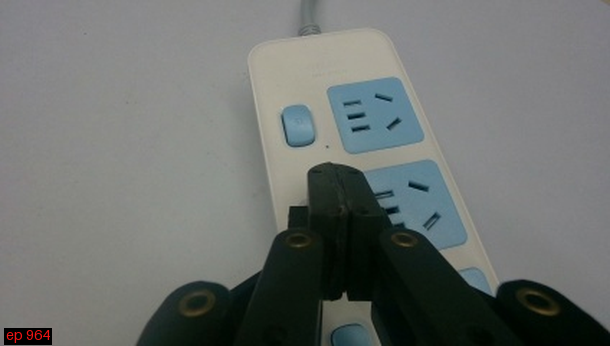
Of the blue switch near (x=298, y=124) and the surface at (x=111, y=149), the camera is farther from the surface at (x=111, y=149).
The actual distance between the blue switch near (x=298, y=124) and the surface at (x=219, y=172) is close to 5 cm.
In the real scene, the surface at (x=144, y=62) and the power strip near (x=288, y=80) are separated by 10 cm, point to point.
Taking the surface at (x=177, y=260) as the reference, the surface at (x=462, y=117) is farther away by 3 cm.
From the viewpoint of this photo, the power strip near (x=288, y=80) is 14 cm away.
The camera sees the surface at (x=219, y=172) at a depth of 15 cm.
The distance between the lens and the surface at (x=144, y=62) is 18 cm.
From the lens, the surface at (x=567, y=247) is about 14 cm away.
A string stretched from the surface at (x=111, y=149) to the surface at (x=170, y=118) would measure 3 cm.
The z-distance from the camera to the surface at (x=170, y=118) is 16 cm.
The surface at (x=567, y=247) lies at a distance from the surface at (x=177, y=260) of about 17 cm.
